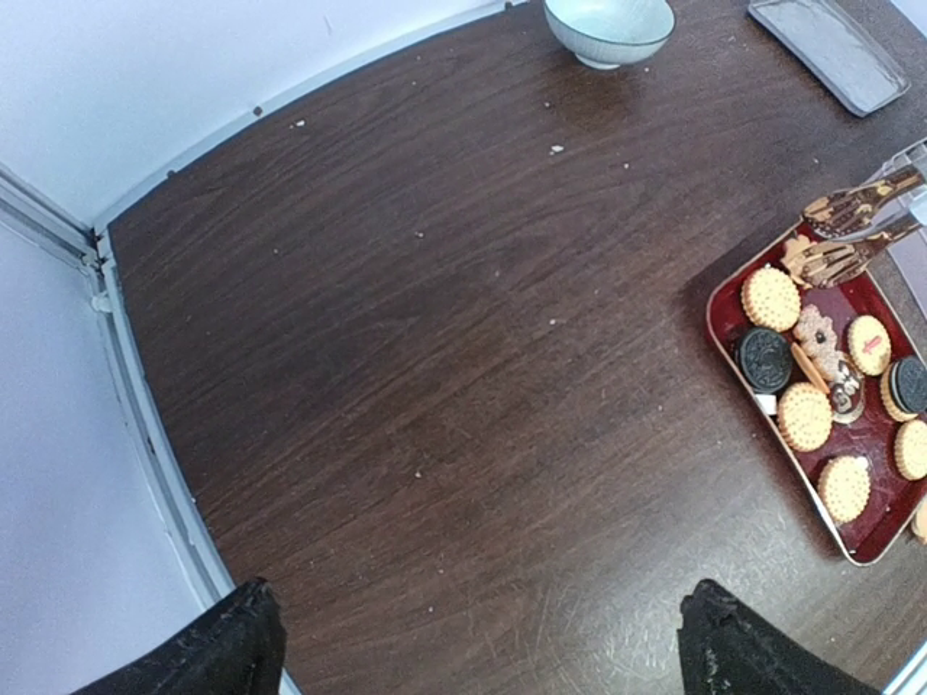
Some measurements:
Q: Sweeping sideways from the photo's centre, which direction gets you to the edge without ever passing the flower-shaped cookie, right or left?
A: left
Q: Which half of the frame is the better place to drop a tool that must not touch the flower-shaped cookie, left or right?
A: left
